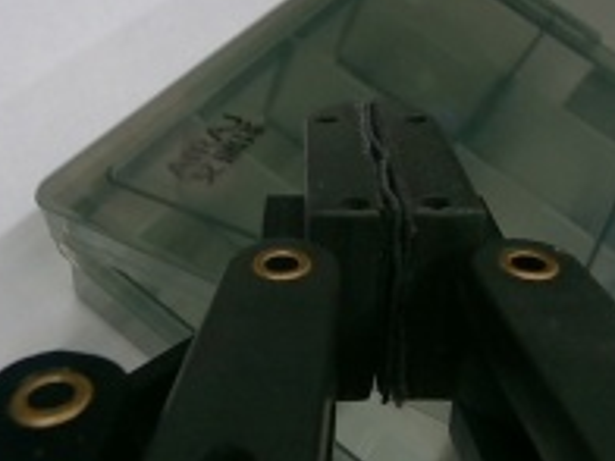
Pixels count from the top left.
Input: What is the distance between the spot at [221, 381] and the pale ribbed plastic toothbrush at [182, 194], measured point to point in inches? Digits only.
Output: no pale ribbed plastic toothbrush in view
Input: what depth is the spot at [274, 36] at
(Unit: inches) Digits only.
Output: 8.6
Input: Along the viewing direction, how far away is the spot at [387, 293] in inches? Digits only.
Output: 3.5
